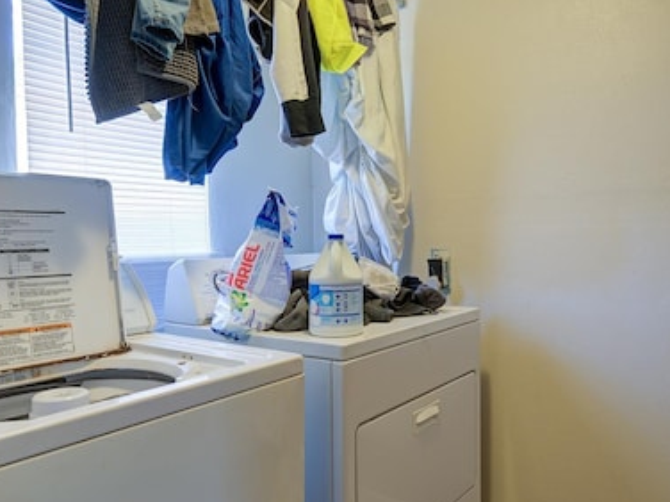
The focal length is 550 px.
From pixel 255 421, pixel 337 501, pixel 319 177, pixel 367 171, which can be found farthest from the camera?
pixel 319 177

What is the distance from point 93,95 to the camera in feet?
4.03

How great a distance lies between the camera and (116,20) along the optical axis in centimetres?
122

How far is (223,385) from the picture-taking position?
1042 millimetres

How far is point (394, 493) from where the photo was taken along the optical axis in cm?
149

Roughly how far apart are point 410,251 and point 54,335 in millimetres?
1364

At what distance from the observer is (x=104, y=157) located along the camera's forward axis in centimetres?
179

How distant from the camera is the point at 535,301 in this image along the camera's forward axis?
1.95 meters

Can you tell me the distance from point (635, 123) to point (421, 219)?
2.87 feet

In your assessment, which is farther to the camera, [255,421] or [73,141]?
[73,141]

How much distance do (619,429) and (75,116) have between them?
6.55 feet

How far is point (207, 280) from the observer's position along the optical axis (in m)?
1.73

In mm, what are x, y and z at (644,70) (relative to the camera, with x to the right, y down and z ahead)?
(1021, -598, 1689)

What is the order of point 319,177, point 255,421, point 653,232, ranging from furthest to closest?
point 319,177
point 653,232
point 255,421

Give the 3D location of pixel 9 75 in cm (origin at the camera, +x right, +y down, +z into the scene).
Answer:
(-84, -46, 155)

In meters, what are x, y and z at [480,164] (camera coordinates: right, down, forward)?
(0.57, -0.33, 2.06)

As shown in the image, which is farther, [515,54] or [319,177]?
[319,177]

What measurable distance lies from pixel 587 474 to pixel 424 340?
33.3 inches

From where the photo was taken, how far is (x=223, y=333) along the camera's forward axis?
5.01ft

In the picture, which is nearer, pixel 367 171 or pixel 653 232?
pixel 653 232

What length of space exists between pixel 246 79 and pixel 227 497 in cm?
100

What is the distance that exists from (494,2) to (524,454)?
67.4 inches

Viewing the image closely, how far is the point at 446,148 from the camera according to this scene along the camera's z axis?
215cm
